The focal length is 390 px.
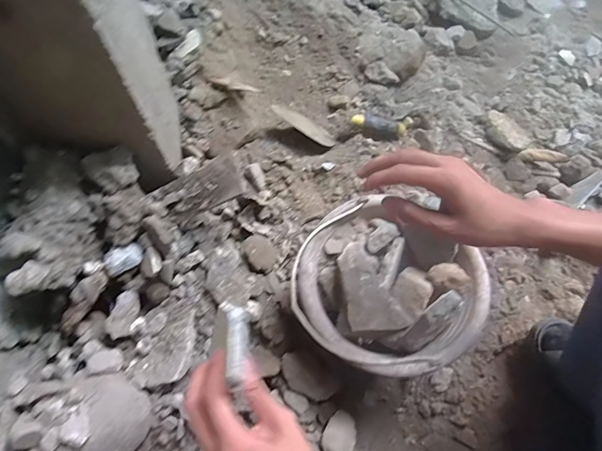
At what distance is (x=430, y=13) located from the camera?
0.899m

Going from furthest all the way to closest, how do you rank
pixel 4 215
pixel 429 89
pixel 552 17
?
pixel 552 17, pixel 429 89, pixel 4 215

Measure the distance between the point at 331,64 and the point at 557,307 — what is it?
620 millimetres

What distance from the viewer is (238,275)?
0.581 meters

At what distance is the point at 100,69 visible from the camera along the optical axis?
16.15 inches

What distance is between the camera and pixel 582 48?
89.8cm

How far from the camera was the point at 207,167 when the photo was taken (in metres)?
0.561

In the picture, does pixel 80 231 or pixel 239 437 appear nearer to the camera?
pixel 239 437

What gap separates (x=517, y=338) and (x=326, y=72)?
0.597 meters

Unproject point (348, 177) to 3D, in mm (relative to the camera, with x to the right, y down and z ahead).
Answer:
(83, -85, 686)

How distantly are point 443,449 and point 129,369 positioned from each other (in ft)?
1.598

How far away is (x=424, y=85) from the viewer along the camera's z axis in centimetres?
78.5

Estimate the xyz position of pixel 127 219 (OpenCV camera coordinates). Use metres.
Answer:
(-0.236, -0.008, 0.530)

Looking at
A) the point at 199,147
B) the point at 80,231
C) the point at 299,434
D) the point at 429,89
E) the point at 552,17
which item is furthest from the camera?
the point at 552,17

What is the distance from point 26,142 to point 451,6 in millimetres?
876

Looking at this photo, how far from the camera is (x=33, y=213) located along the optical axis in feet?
1.536

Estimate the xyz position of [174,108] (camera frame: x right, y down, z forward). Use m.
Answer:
(-0.204, -0.190, 0.632)

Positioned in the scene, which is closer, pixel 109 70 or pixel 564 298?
pixel 109 70

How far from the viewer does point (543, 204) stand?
357 mm

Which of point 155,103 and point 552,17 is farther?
point 552,17

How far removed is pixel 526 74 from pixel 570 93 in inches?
3.91

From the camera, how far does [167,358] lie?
0.540 m

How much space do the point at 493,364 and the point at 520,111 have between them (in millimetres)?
524
